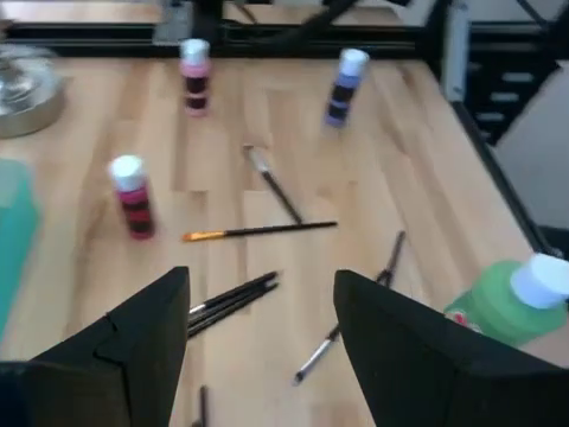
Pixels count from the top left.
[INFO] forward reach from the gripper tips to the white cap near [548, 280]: 0.094 meters.
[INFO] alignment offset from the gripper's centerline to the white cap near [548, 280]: Right by 0.171 meters / down by 0.052 meters.
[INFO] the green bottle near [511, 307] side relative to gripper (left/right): Right.
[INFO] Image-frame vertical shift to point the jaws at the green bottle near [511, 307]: Down.
